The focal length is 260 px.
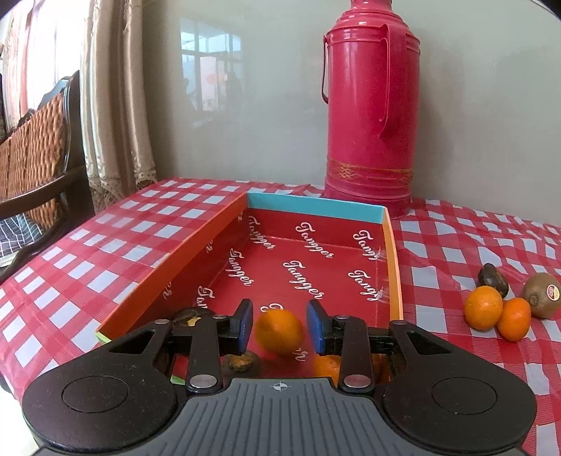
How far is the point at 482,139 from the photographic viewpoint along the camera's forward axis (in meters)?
0.36

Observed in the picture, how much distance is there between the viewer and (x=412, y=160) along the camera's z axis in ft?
1.15

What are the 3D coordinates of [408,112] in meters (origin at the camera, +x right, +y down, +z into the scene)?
(0.177, -0.180, 0.299)

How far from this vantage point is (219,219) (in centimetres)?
25.6

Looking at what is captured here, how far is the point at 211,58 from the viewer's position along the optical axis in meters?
0.47

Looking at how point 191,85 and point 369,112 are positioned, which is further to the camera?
point 191,85

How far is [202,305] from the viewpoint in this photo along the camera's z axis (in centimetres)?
22.2

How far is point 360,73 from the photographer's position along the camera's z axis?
279 mm

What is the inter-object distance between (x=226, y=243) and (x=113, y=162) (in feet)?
1.56

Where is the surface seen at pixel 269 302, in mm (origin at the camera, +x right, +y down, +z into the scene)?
(-10, 53, 226)

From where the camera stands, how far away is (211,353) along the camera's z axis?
7.5 cm

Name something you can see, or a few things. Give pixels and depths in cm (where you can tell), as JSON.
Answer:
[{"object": "held orange", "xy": [278, 332], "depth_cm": 15.5}, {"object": "checked cloth", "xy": [87, 266], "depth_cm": 27.0}, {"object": "tall red flask", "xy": [371, 105], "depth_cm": 29.4}, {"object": "stickered kiwi", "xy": [542, 295]}, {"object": "open box", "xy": [394, 263], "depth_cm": 17.6}, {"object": "dark round fruit", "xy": [493, 280], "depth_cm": 19.9}]

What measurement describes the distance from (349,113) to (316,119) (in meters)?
0.16

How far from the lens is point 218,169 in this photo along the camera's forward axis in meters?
0.59

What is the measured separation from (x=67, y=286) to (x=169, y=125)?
1.620ft

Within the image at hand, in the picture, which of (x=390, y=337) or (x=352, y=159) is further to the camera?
(x=352, y=159)

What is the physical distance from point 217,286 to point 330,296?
10.7 centimetres

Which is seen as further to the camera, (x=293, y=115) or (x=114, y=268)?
(x=293, y=115)
